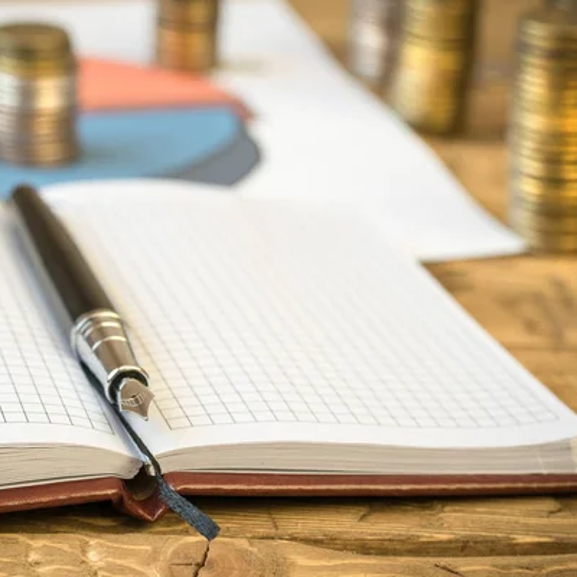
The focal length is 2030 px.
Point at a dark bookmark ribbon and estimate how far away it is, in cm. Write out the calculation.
Location: (163, 485)
Edges: (82, 368), (211, 540)
Size in the image = √((211 − 82)² + (540 − 368)²) = 215 px
Physical size ≈ 4.4 cm
Distance = focal length × physical size ÷ size in the image = 2030 × 4.4 ÷ 215 = 41.5 cm
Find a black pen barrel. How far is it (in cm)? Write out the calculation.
Location: (59, 254)
Edges: (19, 186), (93, 309)
Size in the image = √((93 − 19)² + (309 − 186)²) = 144 px
Physical size ≈ 3.4 cm
Distance = focal length × physical size ÷ size in the image = 2030 × 3.4 ÷ 144 = 47.9 cm
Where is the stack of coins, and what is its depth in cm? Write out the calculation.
Location: (558, 129)
Edges: (553, 250), (561, 10)
Size in the image = √((561 − 553)² + (250 − 10)²) = 240 px
Physical size ≈ 6.7 cm
Distance = focal length × physical size ÷ size in the image = 2030 × 6.7 ÷ 240 = 56.7 cm
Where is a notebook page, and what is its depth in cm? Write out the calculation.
Location: (297, 329)
Edges: (51, 195), (574, 433)
Size in the image = √((574 − 51)² + (433 − 195)²) = 575 px
Physical size ≈ 13.4 cm
Distance = focal length × physical size ÷ size in the image = 2030 × 13.4 ÷ 575 = 47.3 cm
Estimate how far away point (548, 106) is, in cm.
55.9
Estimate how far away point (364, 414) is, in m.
0.44
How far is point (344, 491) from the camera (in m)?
0.43
